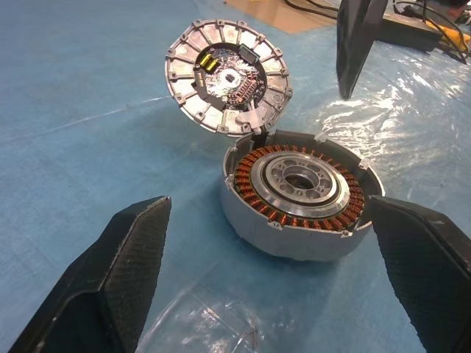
### Jaw opening for the lid @ [226, 73] (millimeters)? Leave out the unit.
89

